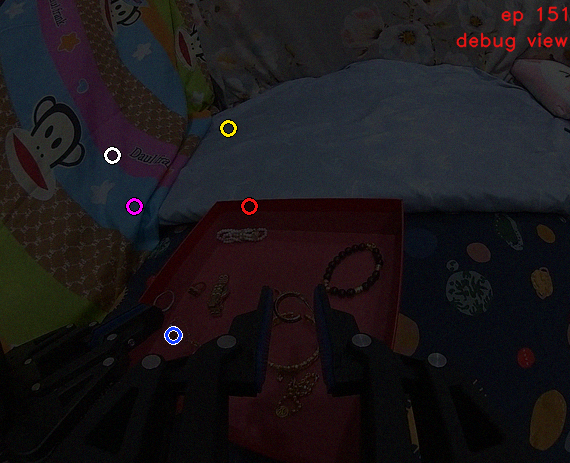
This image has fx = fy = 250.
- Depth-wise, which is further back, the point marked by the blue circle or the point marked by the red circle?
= point marked by the red circle
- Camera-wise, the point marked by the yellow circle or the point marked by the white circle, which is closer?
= point marked by the white circle
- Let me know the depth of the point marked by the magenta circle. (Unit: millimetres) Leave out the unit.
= 378
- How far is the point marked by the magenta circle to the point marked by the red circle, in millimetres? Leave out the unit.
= 226
